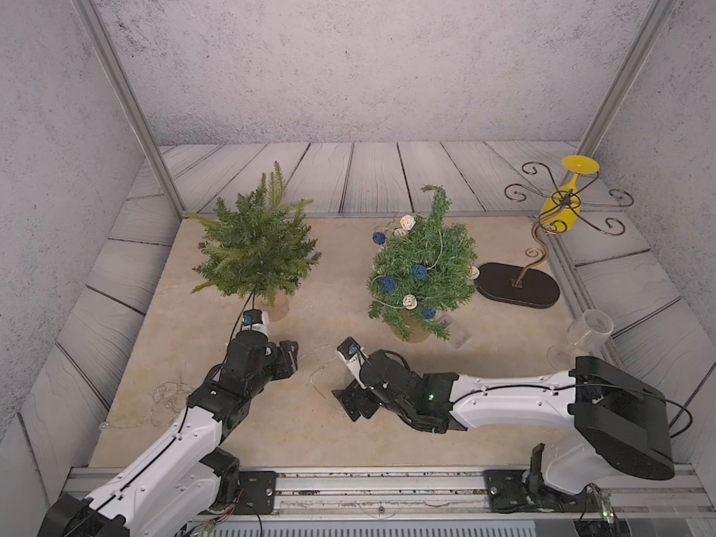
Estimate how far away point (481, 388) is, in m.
0.556
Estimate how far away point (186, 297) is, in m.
1.047
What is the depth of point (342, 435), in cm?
81.6
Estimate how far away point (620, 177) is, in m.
0.973
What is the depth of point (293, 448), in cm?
80.5
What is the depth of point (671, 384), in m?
0.821
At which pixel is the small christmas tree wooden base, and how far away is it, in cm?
(409, 325), 83.5 cm
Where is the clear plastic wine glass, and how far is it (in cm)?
(591, 328), 77.5 cm
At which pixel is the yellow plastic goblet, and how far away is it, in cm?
(560, 211), 84.0 cm
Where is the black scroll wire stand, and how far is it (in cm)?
(566, 206), 82.2 cm
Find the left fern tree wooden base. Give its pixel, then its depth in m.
(260, 244), 0.722 m
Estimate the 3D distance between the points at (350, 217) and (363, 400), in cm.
66.7
